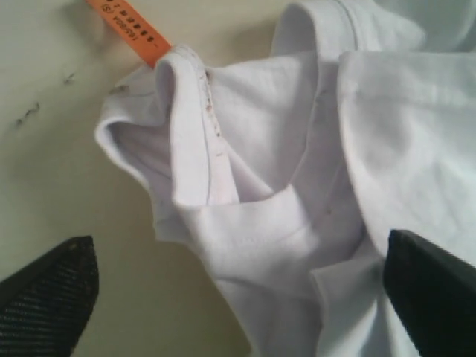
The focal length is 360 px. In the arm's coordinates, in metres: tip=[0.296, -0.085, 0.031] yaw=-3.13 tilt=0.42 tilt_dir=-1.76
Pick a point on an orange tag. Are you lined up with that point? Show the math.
Orange tag: at (146, 41)
Going straight down, the gripper lands at: (238, 252)
Error right in the image ≈ -0.039 m
Error up in the image ≈ 0.088 m
Image right, in the arm's axes = (cos(yaw), sin(yaw)) = (cos(-3.13), sin(-3.13)) = (-1.000, -0.012)
Image up, in the arm's axes = (-sin(yaw), cos(yaw)) = (0.012, -1.000)
Move = error right × image right + error up × image up = -0.039 × (-1.000, -0.012) + 0.088 × (0.012, -1.000) = (0.040, -0.088) m
Goal = tip + move = (0.296, -0.085) + (0.040, -0.088) = (0.336, -0.173) m
Distance to move = √(0.040² + (-0.088)²) = 0.097 m
Lined up (within 0.02 m)? 0.097 ≥ 0.02, so no
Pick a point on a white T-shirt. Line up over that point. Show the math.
White T-shirt: at (233, 150)
Going straight down, the gripper lands at: (238, 252)
Error right in the image ≈ 0.000 m
Error up in the image ≈ 0.039 m
Image right, in the arm's axes = (cos(yaw), sin(yaw)) = (cos(-3.13), sin(-3.13)) = (-1.000, -0.012)
Image up, in the arm's axes = (-sin(yaw), cos(yaw)) = (0.012, -1.000)
Move = error right × image right + error up × image up = 0.000 × (-1.000, -0.012) + 0.039 × (0.012, -1.000) = (0.000, -0.039) m
Goal = tip + move = (0.296, -0.085) + (0.000, -0.039) = (0.296, -0.124) m
Distance to move = √(0.000² + (-0.039)²) = 0.039 m
Already lined up (within 0.02 m)? 0.039 ≥ 0.02, so no
